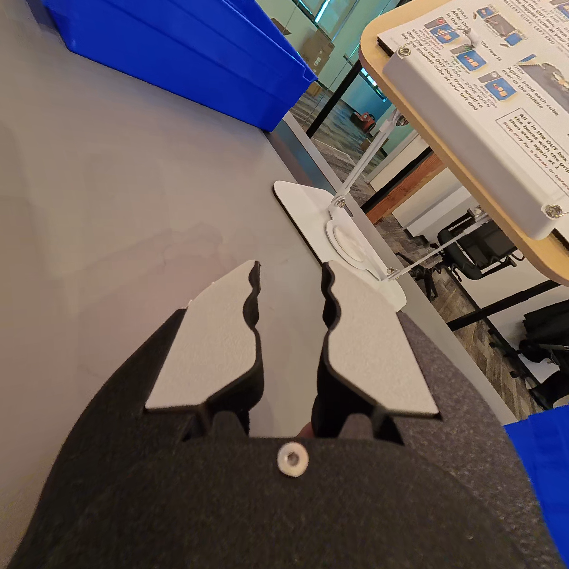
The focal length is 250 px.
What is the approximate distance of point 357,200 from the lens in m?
3.125

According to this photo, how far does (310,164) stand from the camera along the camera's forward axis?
468 mm

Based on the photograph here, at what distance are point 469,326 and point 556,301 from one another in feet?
4.036

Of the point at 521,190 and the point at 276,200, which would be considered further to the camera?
the point at 276,200

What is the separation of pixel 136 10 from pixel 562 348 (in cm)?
422.1

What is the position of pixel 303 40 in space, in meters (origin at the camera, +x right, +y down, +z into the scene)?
(0.355, -4.511, 4.666)

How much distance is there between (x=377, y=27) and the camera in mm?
266

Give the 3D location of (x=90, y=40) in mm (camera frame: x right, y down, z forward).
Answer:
(-171, -215, 228)

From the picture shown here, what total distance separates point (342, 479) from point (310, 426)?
136mm

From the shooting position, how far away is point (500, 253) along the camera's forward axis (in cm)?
228.1

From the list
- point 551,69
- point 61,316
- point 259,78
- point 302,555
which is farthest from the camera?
point 259,78

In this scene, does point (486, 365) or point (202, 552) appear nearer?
point (202, 552)

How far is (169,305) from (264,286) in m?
0.081

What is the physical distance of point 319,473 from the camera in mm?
47

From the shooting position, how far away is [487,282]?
3.614 metres

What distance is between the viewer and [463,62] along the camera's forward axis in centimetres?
24.8

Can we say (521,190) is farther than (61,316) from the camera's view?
Yes

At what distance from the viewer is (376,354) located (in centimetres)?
7.5

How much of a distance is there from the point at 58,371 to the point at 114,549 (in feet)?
0.334

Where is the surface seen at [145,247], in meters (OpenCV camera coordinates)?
(-0.091, -0.025, 0.170)

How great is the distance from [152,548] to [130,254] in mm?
155

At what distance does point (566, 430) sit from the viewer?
0.233 m

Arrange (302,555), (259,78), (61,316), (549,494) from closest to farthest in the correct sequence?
1. (302,555)
2. (61,316)
3. (549,494)
4. (259,78)
